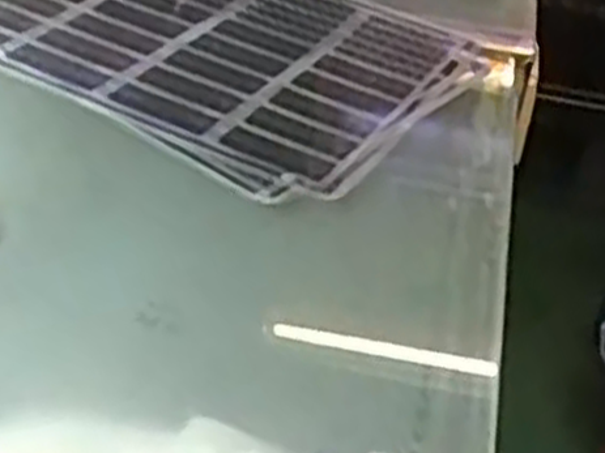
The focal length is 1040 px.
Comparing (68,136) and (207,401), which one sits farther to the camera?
(68,136)

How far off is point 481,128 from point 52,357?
1.102ft

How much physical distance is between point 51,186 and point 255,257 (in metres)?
0.120

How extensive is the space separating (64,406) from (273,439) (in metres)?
0.091

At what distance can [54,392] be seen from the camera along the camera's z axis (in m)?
0.452

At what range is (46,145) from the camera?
0.595 metres

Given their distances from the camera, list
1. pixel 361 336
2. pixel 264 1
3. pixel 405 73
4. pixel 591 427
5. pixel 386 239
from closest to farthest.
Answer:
pixel 361 336 < pixel 386 239 < pixel 405 73 < pixel 264 1 < pixel 591 427

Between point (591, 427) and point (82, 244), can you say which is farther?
point (591, 427)

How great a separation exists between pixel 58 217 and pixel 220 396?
0.466 feet

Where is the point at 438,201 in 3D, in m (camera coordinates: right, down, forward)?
(0.079, -0.014, 0.604)

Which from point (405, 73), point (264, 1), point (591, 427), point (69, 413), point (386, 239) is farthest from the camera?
point (591, 427)

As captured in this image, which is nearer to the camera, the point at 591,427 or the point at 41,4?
the point at 41,4

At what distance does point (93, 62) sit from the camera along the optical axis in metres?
0.677

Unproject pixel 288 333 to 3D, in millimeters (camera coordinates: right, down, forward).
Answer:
(-7, 51, 494)

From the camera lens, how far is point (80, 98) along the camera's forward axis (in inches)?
25.49

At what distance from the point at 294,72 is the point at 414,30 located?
12.2 centimetres

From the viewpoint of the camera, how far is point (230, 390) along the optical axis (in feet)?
1.536

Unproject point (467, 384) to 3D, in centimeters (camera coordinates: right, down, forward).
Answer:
(7.5, 7.2, 47.8)

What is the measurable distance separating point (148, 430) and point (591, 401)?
121.2 cm

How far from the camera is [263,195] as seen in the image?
0.581m

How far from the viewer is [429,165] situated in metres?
0.635

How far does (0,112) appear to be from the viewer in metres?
0.612

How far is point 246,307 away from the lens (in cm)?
51.0
